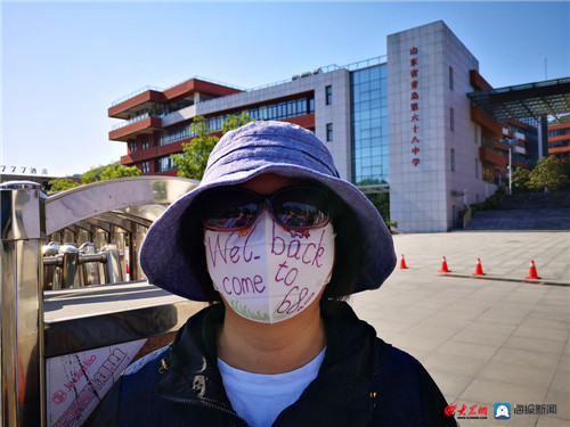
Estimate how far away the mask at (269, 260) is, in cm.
48.0
